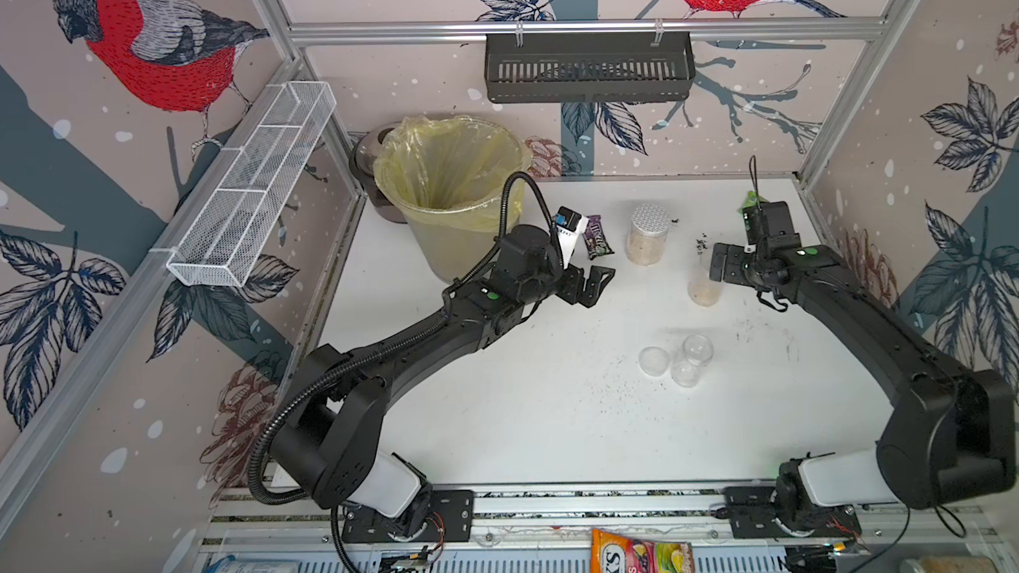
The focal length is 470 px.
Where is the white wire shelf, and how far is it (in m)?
(288, 118), 0.921 m
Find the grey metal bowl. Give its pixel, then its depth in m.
(362, 158), 1.053 m
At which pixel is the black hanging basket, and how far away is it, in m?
(538, 71), 1.084 m
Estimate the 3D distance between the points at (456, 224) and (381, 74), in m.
0.457
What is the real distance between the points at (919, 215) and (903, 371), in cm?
51.0
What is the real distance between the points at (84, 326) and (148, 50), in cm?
38.1
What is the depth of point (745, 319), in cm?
97.5
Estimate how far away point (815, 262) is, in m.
0.605
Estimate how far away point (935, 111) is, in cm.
81.0
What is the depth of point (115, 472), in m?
0.599
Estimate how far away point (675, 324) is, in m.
0.974
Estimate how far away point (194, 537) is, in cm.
72.3
